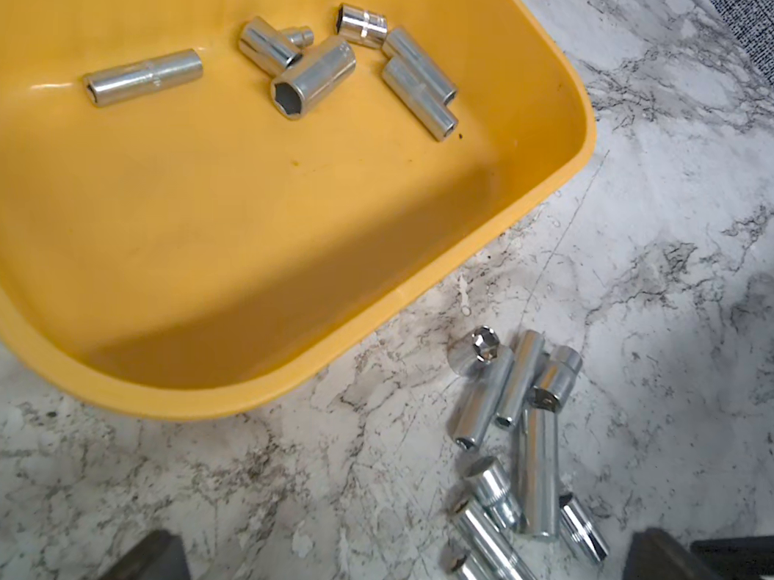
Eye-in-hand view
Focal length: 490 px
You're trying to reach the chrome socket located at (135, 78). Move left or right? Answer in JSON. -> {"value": "left"}
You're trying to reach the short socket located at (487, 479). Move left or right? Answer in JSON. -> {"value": "right"}
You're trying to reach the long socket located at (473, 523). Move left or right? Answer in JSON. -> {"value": "right"}
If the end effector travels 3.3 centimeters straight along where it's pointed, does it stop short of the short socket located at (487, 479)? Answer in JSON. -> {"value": true}
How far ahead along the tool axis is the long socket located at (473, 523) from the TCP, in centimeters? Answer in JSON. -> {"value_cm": 6.0}
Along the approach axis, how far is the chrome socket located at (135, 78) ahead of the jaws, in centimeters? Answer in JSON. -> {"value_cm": 14.2}
